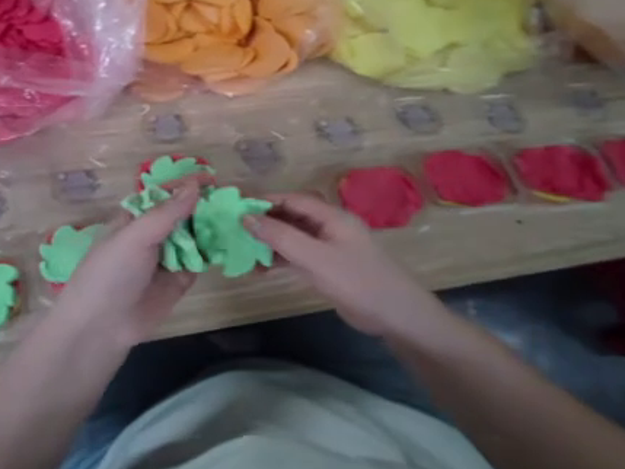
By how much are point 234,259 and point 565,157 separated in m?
0.341

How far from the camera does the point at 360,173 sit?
42.7 cm

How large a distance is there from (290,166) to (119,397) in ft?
1.147

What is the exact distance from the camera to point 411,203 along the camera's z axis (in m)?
0.443

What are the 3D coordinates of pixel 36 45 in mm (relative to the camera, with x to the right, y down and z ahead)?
(-243, -217, 333)

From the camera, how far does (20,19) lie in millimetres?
306

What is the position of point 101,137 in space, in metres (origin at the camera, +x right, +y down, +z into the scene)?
(-0.181, -0.104, 0.374)

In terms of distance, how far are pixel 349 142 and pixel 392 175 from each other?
6.3cm

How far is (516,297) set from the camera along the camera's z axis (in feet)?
4.395

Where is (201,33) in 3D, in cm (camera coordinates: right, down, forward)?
(-9.3, -24.5, 38.6)

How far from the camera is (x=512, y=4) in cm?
46.8

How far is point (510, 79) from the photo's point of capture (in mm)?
511

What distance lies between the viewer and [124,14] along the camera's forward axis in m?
0.286

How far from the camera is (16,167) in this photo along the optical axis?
342mm

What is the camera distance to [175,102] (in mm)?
423

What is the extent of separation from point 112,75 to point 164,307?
219 mm
